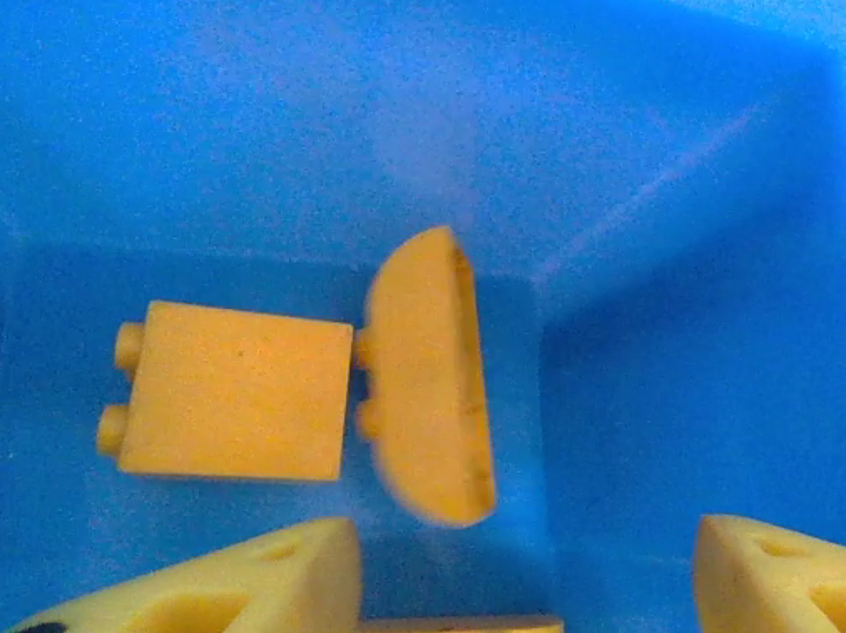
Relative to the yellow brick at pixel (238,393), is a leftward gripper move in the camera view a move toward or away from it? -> toward
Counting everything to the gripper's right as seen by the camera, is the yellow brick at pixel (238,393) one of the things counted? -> no
